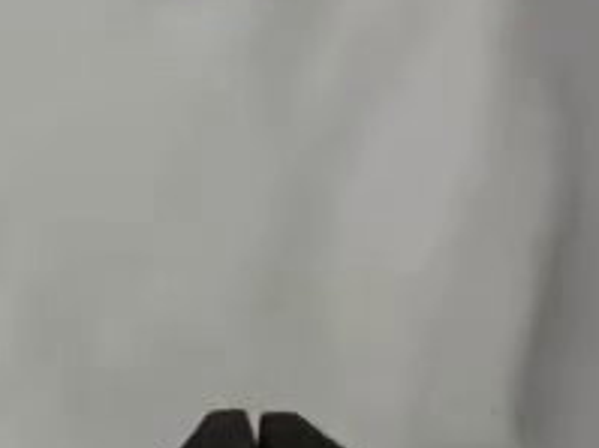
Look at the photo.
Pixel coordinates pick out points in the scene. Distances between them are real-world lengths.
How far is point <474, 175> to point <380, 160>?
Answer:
22 mm
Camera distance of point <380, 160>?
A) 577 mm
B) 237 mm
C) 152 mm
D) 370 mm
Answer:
B
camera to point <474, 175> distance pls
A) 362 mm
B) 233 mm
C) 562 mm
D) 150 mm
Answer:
B
